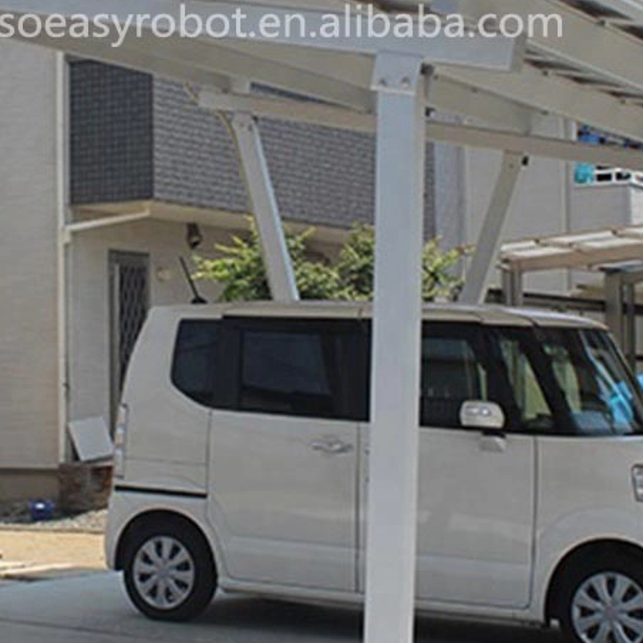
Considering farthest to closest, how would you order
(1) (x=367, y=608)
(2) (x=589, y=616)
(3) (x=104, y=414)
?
(3) (x=104, y=414) → (2) (x=589, y=616) → (1) (x=367, y=608)

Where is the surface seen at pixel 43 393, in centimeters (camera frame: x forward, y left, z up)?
(1761, 288, -75)

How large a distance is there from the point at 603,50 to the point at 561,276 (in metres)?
18.1

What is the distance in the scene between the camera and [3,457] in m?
17.8

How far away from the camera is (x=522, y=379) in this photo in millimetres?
8927

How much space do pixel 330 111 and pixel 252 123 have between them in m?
0.71

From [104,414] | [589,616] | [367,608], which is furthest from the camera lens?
[104,414]

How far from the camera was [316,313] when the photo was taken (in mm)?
9446

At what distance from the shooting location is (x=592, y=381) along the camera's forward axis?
9080 millimetres

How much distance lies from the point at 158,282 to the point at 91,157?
1.92m

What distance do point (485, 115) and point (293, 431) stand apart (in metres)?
2.16

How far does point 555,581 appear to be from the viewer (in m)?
8.74

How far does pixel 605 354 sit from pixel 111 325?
9.63m

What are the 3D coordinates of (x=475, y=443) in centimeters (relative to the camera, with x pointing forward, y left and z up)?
(880, -78, -62)

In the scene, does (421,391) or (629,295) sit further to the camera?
(629,295)

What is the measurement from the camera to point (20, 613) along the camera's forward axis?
10.2 metres

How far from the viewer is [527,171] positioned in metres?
25.3

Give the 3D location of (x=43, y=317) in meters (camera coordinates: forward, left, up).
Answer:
(17.67, 2.89, 0.04)

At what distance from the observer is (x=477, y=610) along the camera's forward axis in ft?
28.9

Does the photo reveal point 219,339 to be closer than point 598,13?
No

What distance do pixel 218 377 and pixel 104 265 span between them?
8.80 meters

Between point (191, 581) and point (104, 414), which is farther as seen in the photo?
point (104, 414)

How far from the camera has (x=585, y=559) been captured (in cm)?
869
